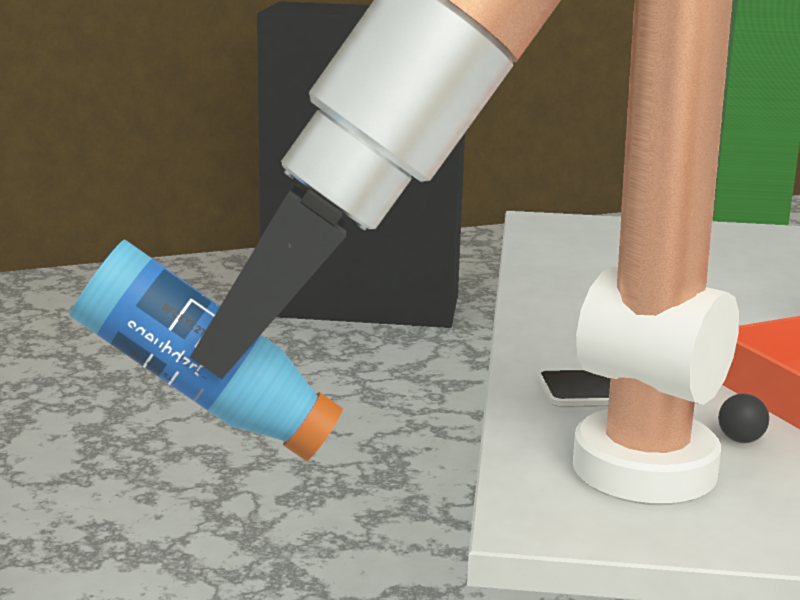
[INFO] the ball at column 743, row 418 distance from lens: 3.5 feet
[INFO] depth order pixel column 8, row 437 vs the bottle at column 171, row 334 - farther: Pixel column 8, row 437
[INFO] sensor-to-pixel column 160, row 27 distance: 13.3 feet
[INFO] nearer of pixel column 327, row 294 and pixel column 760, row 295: Pixel column 760, row 295
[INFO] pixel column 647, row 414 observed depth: 3.2 feet
